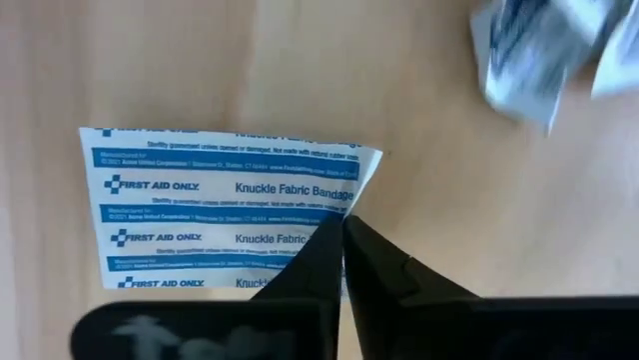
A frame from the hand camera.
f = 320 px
Query: What's the z-distance of the packet near 200,204 from the camera (centimetres)? Reply in plain English.
Result: Depth: 9.6 cm.
Query: Depth reading at the point at 310,201 (centimetres)? Reply in plain English.
Result: Around 9.8 cm.
Query: distance the point at 310,201 and the packet near 200,204
(Unit: centimetres) Reply in plain English.
Result: It's about 3.2 cm.
Query: What's the distance between the point at 468,75 and the point at 252,106 (centimetres)? Reply in plain English.
Result: Roughly 6.2 cm in a straight line.
